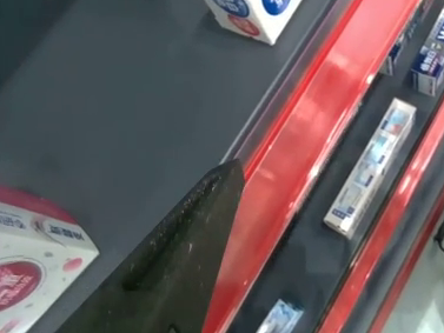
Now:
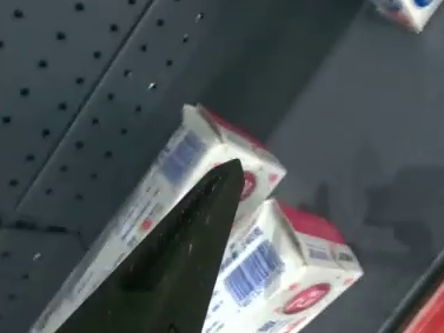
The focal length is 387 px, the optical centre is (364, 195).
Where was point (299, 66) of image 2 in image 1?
[17, 33]
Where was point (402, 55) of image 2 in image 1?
[140, 15]
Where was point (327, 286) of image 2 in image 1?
[33, 268]
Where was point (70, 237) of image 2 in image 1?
out of view
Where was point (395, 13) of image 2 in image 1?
out of view
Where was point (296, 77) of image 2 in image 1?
[12, 45]
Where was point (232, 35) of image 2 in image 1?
out of view
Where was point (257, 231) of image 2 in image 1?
out of view
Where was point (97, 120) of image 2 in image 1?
out of view
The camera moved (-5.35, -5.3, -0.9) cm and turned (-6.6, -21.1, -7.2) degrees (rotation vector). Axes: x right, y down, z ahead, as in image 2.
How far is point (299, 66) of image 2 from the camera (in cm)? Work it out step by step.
Match in image 1: (17, 33)
Lens distortion: too large to triangulate
Depth by eye ≈ 28.5 cm
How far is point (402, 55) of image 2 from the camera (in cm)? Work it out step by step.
Match in image 1: (140, 15)
Lens distortion: small
Corrected for the turn = (140, 15) rotated by (6.6, 21.1, 7.2) degrees = (319, -34)
Parallax in y = -34 − 55 = -89 px
Pixels from centre = -34 − 195 = -229 px
Depth = (focal length × move down − pixels from centre × move ahead) / parallax = (387 × (-5.3) − (-229) × (-0.9)) / (-89) = (-2051.1 − 206.1) / (-89) = -2257.2 / (-89) = 25.4 cm
